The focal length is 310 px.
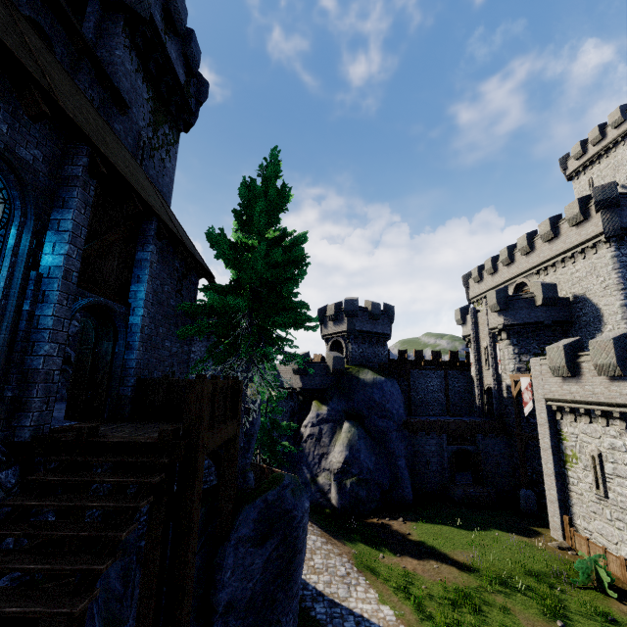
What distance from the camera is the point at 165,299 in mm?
11180

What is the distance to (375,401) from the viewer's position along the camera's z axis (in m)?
27.8

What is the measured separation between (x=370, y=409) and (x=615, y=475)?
15425 mm

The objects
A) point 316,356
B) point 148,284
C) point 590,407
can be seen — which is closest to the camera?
point 148,284

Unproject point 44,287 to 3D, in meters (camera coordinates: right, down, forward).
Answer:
(-5.06, -0.49, 5.89)

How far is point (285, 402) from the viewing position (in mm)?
33656

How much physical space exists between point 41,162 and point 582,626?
22.7 meters

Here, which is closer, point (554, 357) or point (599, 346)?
point (599, 346)

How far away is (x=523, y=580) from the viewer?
15.0 metres

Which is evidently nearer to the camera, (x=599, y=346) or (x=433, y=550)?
(x=599, y=346)

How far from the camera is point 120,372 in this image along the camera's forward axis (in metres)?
8.27

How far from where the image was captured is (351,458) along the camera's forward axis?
23.9 metres

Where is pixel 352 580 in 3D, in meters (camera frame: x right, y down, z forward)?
(1.79, 12.34, 14.49)

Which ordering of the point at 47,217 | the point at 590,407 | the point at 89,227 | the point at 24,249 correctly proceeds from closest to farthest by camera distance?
1. the point at 24,249
2. the point at 47,217
3. the point at 89,227
4. the point at 590,407

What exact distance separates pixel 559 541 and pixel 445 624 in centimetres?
1103

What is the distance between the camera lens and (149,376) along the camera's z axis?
1022 centimetres

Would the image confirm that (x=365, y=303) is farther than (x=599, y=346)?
Yes

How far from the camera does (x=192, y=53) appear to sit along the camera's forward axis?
18031 mm

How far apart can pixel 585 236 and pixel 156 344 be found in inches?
1211

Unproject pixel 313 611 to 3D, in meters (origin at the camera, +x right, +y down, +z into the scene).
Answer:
(0.02, 12.07, 12.68)

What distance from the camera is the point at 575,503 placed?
18125 millimetres

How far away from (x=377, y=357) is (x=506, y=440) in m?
13.2

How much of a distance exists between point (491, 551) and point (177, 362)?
766 inches
